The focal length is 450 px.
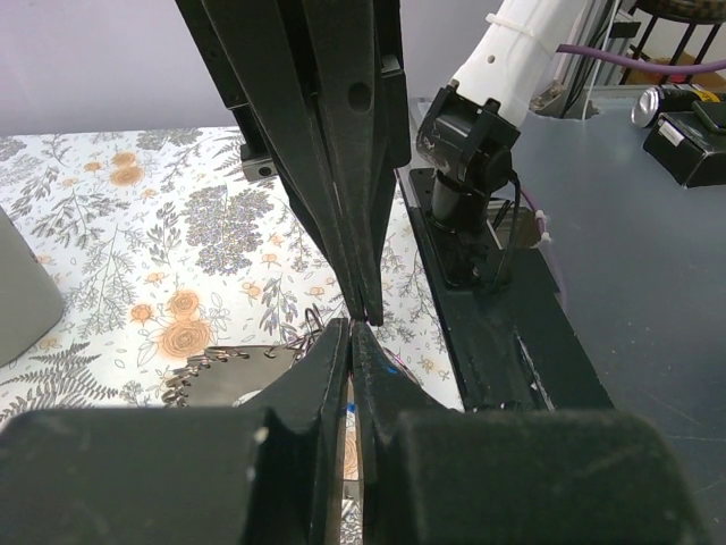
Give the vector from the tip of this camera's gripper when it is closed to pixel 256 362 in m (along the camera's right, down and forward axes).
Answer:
(-0.082, 0.056, 0.234)

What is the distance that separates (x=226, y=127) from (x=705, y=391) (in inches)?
25.22

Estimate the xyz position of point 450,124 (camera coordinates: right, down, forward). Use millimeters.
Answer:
(87, -137, 401)

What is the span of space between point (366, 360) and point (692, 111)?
714mm

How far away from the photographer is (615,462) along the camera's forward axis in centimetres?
3.1

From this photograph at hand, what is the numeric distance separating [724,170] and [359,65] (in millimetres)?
636

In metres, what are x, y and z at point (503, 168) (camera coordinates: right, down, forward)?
(0.138, -0.100, 0.411)

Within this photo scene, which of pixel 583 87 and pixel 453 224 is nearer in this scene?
pixel 453 224

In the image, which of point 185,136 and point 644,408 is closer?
point 644,408

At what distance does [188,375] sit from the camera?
0.376m

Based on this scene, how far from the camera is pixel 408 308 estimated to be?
430mm

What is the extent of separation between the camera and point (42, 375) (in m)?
0.373

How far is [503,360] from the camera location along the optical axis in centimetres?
39.4

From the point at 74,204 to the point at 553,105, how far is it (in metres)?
0.687

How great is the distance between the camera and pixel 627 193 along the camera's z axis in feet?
1.849

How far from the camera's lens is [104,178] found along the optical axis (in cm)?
55.9

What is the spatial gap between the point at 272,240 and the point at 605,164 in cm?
46.4

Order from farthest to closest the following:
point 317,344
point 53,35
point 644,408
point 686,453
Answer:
point 53,35 > point 644,408 > point 686,453 > point 317,344

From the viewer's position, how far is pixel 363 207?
0.504 ft

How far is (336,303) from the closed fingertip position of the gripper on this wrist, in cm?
28.3

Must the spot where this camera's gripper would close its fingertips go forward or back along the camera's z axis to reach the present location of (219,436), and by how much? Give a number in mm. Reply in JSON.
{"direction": "back", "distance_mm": 117}

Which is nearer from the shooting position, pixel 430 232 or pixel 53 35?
pixel 430 232

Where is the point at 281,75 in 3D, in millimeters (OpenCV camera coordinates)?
(-22, -62, 137)

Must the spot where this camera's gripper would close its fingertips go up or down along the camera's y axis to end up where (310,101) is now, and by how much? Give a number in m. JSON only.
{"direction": "up", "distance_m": 0.075}

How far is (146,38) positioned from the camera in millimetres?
583

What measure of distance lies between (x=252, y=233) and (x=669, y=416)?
1.409 ft

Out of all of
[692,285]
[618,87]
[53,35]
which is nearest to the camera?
[692,285]
